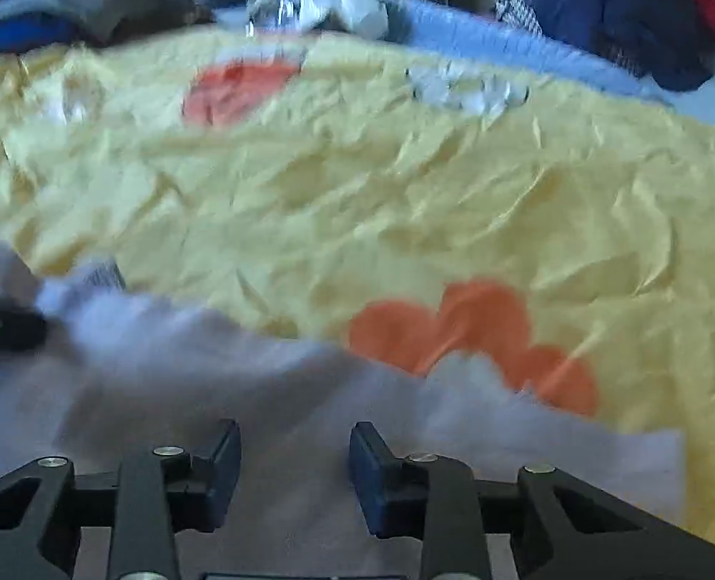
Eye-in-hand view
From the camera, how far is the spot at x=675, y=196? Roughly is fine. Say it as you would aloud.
twelve inches
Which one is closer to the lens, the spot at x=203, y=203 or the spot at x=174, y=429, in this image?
the spot at x=174, y=429
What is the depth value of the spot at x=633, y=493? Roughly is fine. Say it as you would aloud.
six inches
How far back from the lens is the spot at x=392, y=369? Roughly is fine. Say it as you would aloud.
seven inches
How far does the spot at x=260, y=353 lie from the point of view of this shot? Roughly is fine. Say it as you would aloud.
seven inches
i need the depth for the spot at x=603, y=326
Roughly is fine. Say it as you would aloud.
eight inches
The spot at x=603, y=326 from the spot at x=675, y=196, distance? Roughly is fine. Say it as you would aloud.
six inches
